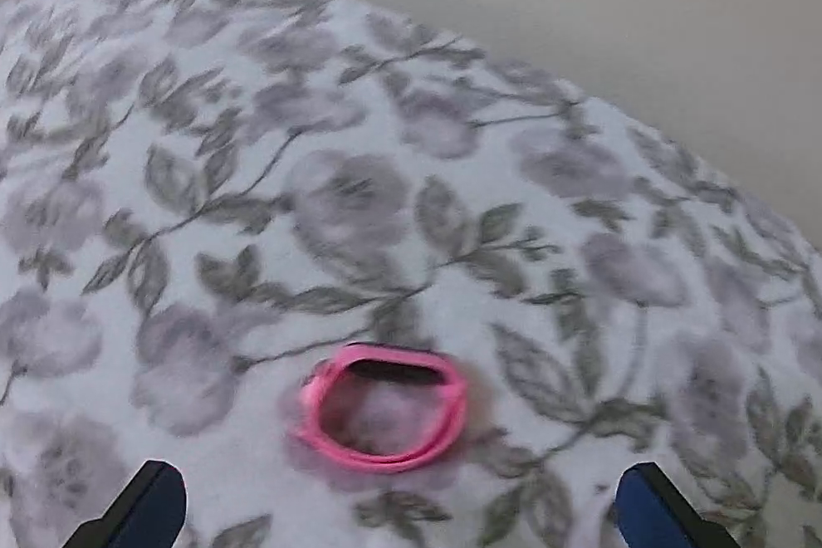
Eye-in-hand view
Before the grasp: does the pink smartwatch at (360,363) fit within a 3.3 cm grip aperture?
no

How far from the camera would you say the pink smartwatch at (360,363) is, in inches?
7.9 in

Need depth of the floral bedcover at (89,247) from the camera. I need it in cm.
22.5 cm

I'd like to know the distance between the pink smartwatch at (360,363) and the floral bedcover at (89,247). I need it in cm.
15.4 cm

